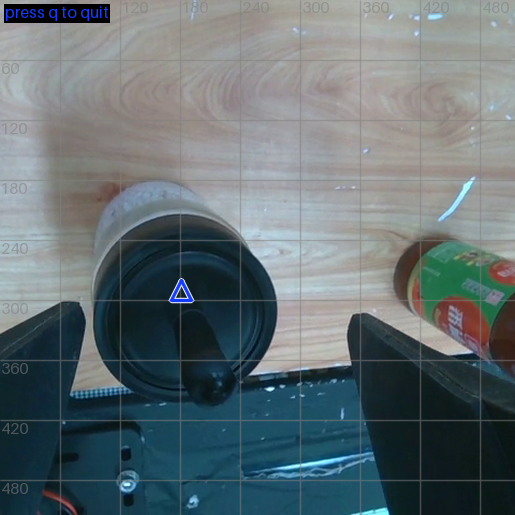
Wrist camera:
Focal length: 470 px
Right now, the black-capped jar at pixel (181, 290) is 1.4 cm from the gripper tips.
